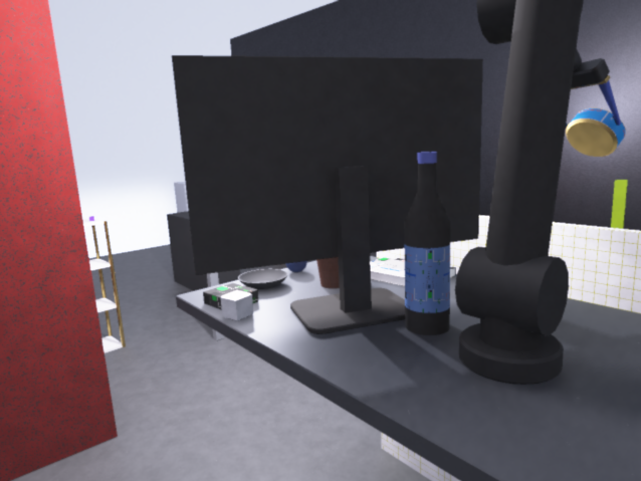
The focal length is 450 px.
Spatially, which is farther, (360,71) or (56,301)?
(56,301)

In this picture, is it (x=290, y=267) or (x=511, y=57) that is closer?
(x=511, y=57)

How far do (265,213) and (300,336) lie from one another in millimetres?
223

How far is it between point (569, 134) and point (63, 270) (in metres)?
1.56

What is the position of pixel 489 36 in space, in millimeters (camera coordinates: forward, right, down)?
(703, 264, -318)

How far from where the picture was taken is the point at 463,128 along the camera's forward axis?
886mm

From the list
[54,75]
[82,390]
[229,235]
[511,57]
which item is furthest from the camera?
[82,390]

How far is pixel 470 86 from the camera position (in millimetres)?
875

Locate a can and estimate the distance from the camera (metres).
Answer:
[595,133], 0.756 metres

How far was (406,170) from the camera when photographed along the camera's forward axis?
2.835ft

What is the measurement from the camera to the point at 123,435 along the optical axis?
1.76 metres

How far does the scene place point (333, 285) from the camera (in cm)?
102.7

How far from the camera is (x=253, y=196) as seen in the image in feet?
2.56

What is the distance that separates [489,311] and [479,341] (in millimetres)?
58

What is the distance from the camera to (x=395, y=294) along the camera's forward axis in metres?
0.94

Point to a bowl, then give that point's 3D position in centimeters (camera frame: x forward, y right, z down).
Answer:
(262,277), at (111.7, -14.3, 9.2)

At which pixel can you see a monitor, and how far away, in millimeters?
(324, 165), 811 millimeters

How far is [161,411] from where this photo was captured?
6.278 ft

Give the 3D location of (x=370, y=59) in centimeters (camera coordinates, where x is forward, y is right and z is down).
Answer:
(80.3, 8.8, -32.1)

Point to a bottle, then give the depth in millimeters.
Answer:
[427, 255], 728 millimeters

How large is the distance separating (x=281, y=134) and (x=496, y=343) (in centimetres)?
47.5
